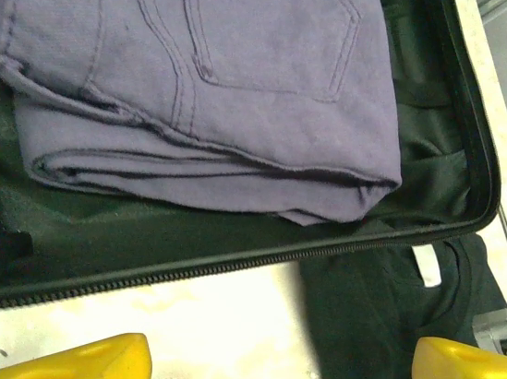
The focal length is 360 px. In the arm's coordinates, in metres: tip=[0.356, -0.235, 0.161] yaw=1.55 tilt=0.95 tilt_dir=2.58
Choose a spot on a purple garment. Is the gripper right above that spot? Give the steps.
Purple garment: pixel (223, 103)
Spot straight below the gripper: (132, 344)
Error right in the image ≈ 0.013 m
Error up in the image ≈ 0.125 m
Image right, in the arm's axes = (cos(yaw), sin(yaw)) = (cos(1.55), sin(1.55)) = (0.021, 1.000)
Image up, in the arm's axes = (-sin(yaw), cos(yaw)) = (-1.000, 0.021)
Move = error right * image right + error up * image up = 0.013 * (0.021, 1.000) + 0.125 * (-1.000, 0.021) = (-0.125, 0.016) m
Goal = tip + move = (0.356, -0.235) + (-0.125, 0.016) = (0.231, -0.219) m
Distance to move = sqrt((-0.125)^2 + 0.016^2) = 0.126 m
Lined up (within 0.02 m)? 0.126 >= 0.02, so no
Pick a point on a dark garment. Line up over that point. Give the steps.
Dark garment: pixel (370, 306)
Spot straight below the gripper: (132, 344)
Error right in the image ≈ 0.175 m
Error up in the image ≈ 0.030 m
Image right, in the arm's axes = (cos(yaw), sin(yaw)) = (cos(1.55), sin(1.55)) = (0.021, 1.000)
Image up, in the arm's axes = (-sin(yaw), cos(yaw)) = (-1.000, 0.021)
Move = error right * image right + error up * image up = 0.175 * (0.021, 1.000) + 0.030 * (-1.000, 0.021) = (-0.026, 0.176) m
Goal = tip + move = (0.356, -0.235) + (-0.026, 0.176) = (0.330, -0.059) m
Distance to move = sqrt((-0.026)^2 + 0.176^2) = 0.178 m
Already lined up (within 0.02 m)? 0.178 >= 0.02, so no
